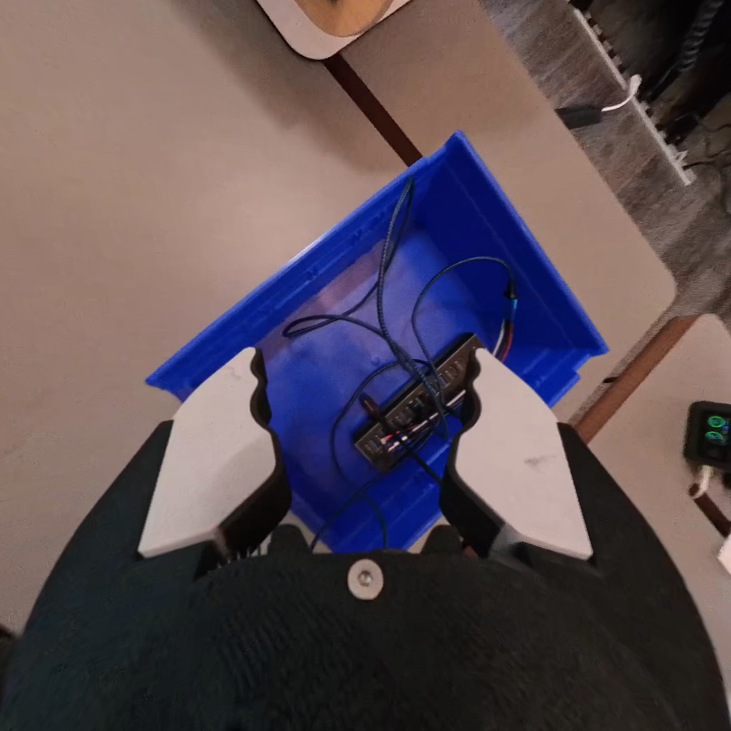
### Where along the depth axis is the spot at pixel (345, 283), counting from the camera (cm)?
31.2

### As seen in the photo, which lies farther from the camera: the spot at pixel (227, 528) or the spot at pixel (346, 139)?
spot at pixel (346, 139)

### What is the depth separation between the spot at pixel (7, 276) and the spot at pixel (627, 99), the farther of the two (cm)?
86.2

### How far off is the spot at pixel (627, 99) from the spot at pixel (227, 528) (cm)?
176.6

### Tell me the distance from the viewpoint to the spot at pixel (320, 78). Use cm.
30.0

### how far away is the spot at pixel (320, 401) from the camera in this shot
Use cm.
31.4

